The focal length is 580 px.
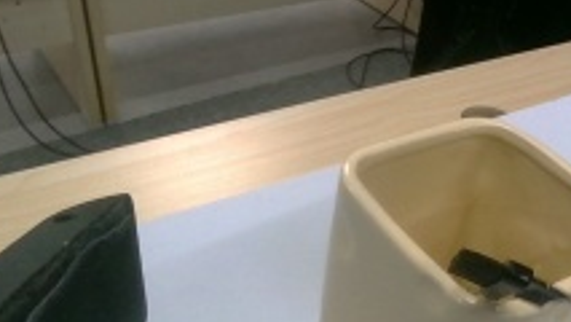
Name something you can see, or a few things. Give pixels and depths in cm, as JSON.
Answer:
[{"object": "cream square cup", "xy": [473, 299], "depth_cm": 14.6}]

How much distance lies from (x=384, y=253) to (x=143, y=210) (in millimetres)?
220

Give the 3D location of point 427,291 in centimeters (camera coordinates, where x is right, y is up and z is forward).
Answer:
(3.9, -3.6, 15.5)

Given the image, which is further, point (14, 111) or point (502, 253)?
point (14, 111)

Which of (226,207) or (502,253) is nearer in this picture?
(502,253)

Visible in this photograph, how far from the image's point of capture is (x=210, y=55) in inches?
65.55

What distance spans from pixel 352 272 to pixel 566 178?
83 mm

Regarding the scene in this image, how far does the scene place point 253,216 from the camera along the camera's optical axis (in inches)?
12.91

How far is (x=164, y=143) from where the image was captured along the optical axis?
41.4cm

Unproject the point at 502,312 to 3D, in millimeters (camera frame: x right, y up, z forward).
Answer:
(56, -39, 144)

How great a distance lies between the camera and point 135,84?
1.553 m

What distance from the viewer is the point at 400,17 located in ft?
6.513

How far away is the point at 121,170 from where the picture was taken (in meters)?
0.388

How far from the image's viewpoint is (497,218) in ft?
0.766

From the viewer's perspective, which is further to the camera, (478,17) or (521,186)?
(478,17)

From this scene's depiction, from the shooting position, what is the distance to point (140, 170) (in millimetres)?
389

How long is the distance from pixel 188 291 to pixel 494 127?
6.36 inches

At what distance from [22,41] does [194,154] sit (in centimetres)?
104.3
